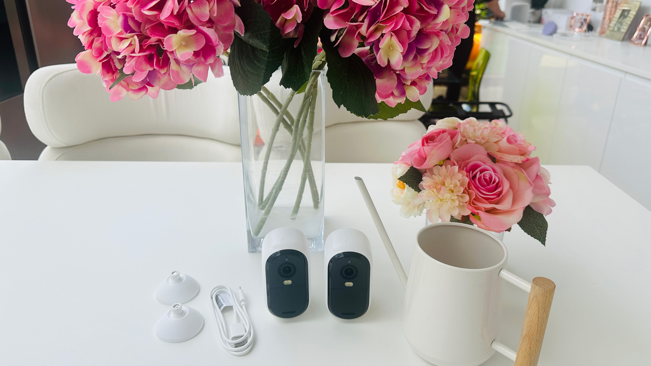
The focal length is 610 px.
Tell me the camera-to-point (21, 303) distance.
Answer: 644 mm
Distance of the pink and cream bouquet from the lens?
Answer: 610 mm
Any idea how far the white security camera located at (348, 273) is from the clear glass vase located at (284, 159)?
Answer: 156 mm
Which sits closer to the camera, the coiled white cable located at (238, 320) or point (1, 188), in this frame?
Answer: the coiled white cable located at (238, 320)
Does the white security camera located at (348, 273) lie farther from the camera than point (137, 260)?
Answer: no
